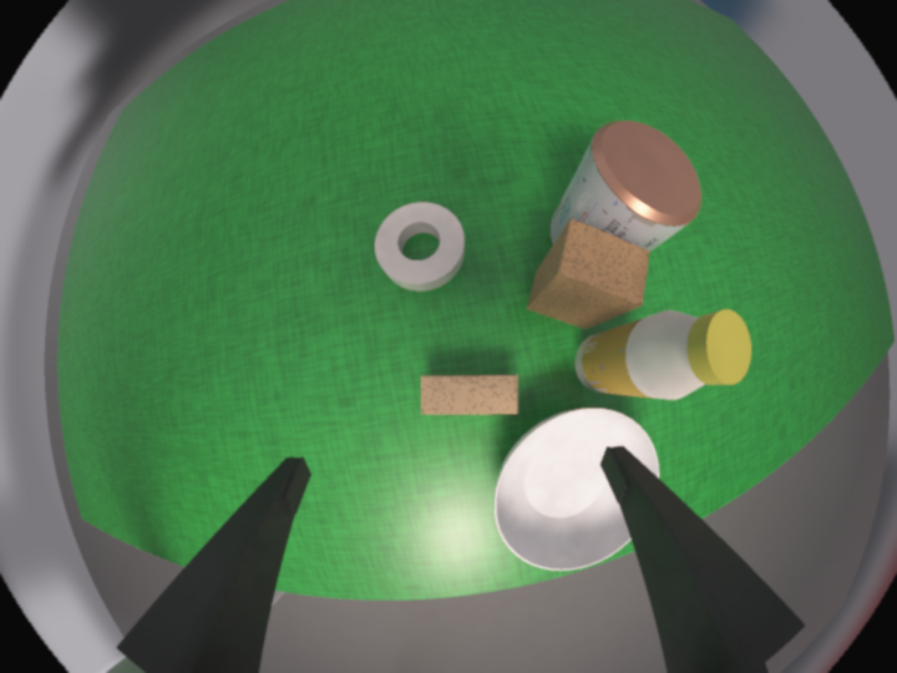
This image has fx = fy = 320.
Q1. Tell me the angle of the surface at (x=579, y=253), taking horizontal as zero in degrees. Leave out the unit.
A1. 0

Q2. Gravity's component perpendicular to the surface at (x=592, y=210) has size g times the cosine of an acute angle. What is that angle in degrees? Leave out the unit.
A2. 90

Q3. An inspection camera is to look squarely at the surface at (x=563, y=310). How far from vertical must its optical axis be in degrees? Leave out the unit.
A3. 90

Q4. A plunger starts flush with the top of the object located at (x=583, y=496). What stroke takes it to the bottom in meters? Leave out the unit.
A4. 0.038

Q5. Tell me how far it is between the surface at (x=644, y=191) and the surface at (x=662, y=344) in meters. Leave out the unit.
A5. 0.078

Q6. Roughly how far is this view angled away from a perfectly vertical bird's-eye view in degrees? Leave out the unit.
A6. 8

